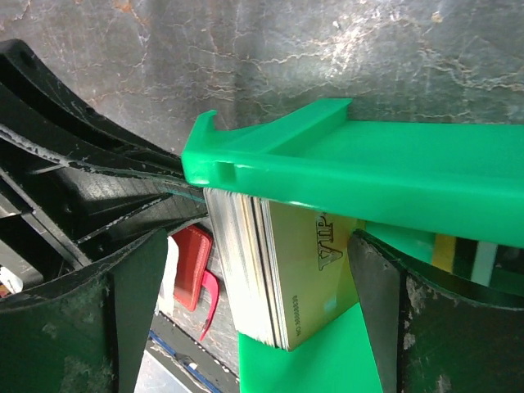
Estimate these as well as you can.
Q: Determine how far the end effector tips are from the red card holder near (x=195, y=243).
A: From the end effector fingertips to the red card holder near (x=195, y=243) it is 10.4cm.
